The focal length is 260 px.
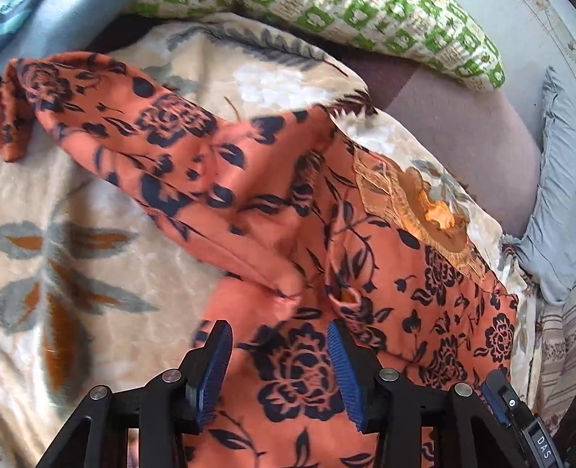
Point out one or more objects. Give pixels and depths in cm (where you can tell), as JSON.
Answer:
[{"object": "gold embroidered neckline", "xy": [415, 211], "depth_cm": 28.9}, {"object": "grey-blue pillow", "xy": [562, 190]}, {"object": "green-and-white checked pillow", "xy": [339, 17]}, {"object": "floral blanket", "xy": [44, 257]}]

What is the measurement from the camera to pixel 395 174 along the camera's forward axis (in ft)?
0.97

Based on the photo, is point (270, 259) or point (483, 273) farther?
point (483, 273)

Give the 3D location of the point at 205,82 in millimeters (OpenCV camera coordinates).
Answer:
(-88, -168, 241)

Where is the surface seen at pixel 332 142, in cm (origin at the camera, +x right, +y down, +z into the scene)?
(4.4, -9.1, 24.6)

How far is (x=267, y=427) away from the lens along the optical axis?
141mm

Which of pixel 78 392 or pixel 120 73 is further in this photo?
pixel 120 73

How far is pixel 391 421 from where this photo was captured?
0.169 feet

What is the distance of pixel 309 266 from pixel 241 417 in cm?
12.4

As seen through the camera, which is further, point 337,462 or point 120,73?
point 120,73

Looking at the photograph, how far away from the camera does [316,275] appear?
205mm

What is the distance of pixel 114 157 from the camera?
0.398 feet

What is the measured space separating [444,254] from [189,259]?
297mm

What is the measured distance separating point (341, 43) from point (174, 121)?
0.27 metres

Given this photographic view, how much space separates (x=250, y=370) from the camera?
6.12 inches

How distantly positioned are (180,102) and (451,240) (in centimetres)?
36.0

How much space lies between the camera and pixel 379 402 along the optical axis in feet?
0.21

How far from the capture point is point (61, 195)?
0.441 ft
